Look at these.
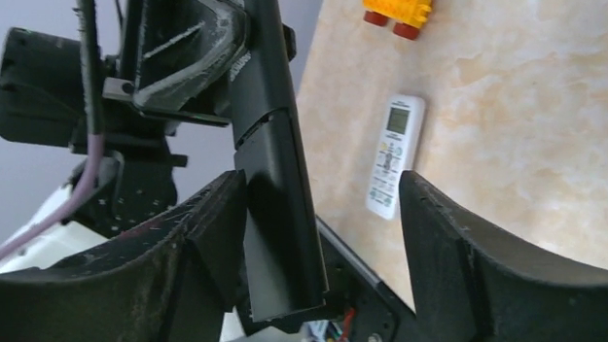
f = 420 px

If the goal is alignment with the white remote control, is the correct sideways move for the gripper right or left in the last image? right
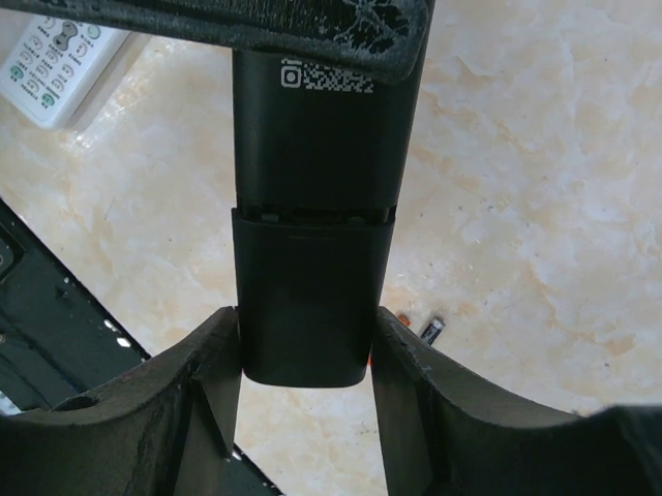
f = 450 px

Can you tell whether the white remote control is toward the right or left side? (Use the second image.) left
